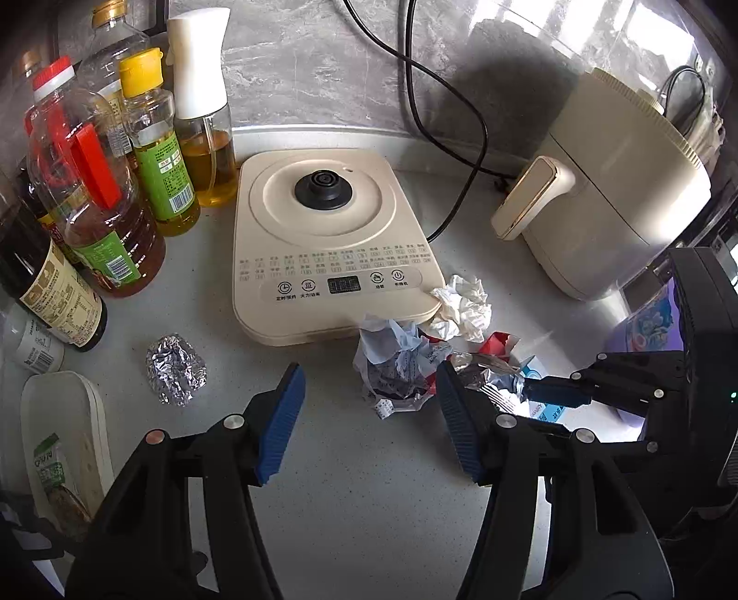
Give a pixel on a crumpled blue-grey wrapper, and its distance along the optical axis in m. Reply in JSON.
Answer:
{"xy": [396, 364], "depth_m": 0.163}

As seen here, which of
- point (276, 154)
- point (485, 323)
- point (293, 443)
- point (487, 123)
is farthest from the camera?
point (487, 123)

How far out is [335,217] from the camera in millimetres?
244

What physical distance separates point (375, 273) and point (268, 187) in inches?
5.45

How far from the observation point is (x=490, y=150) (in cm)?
34.7

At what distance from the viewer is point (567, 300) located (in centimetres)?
29.6

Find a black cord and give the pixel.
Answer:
[449, 86]

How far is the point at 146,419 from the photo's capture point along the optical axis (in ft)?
0.491

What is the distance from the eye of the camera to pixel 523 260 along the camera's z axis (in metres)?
0.312

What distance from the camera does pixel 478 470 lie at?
0.063 meters

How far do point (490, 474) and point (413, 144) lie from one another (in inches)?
13.82

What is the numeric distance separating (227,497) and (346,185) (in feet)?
0.875

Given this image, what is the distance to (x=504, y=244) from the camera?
1.043 feet

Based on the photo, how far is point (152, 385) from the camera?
0.144 metres

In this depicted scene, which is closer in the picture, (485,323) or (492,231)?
(485,323)

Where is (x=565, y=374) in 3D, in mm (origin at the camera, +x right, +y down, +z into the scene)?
(210, 83, 242)

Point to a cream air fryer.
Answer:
[613,184]

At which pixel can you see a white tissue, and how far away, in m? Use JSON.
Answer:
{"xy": [461, 304], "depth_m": 0.235}

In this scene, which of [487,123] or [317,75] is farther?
[487,123]

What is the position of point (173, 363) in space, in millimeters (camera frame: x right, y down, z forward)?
(-125, 43, 147)

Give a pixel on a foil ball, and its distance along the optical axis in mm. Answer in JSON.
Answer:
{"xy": [175, 369], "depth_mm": 147}

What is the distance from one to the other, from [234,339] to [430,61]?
1.112 feet
